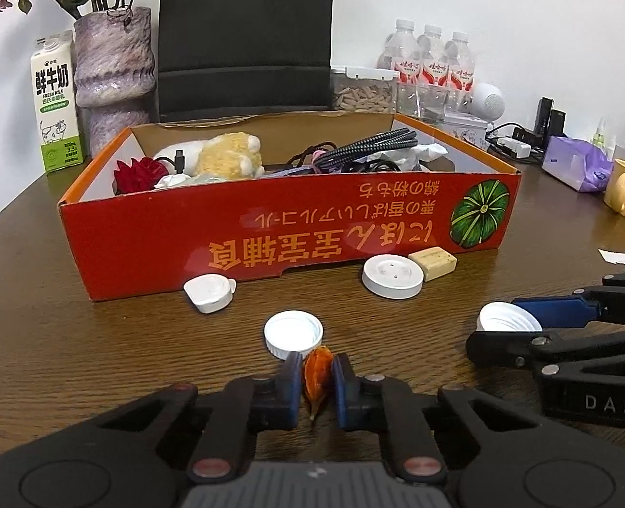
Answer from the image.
### i need the depth for the spot at pixel x=451, y=49
No need to be exact.
0.59 metres.

### Estimate depth: the spot at pixel x=570, y=50. No need to be exact.
0.63 metres.

### In this picture, how far from the camera is the spot at pixel x=600, y=226? No need to be exact.
0.37 metres.

### the depth at the spot at pixel x=67, y=286? No need to be exact.
0.22 metres.

